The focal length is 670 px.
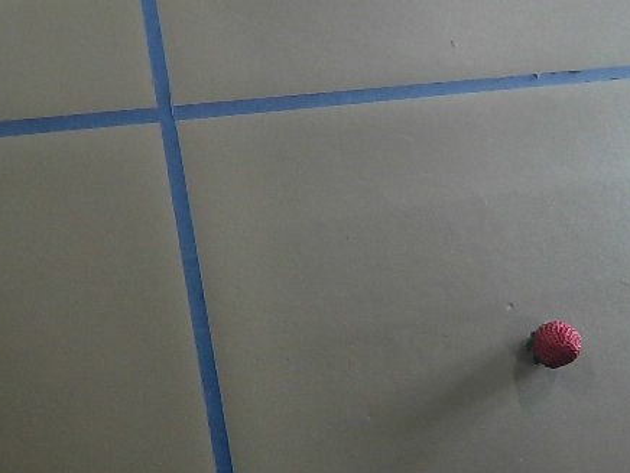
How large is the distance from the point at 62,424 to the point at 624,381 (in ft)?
1.203

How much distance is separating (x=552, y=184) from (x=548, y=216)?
2.4 centimetres

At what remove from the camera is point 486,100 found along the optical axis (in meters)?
0.482

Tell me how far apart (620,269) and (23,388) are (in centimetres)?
39.9

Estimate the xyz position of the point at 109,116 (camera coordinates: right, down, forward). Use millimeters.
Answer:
(-128, -74, 433)

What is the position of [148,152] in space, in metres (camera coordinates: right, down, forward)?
(-0.104, -0.052, 0.431)

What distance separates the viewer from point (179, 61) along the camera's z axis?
44.8cm

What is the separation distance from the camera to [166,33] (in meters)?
0.451

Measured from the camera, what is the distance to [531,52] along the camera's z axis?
0.497 metres

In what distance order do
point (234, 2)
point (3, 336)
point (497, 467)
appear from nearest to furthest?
point (3, 336)
point (497, 467)
point (234, 2)

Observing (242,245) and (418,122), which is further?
(418,122)

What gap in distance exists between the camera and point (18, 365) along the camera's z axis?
1.281 ft

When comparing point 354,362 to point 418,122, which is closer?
point 354,362

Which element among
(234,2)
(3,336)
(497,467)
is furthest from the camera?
(234,2)

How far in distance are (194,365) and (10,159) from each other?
16.5cm

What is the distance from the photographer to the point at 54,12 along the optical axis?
1.445 ft

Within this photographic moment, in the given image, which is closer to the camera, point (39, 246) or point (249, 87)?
point (39, 246)

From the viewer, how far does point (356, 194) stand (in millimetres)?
449

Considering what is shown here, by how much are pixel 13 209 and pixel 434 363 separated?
27.6 cm

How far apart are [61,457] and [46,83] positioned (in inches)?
8.89

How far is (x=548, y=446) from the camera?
17.07 inches

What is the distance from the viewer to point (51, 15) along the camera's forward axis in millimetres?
440

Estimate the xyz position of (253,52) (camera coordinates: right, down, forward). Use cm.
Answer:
(-4.0, -12.1, 45.8)
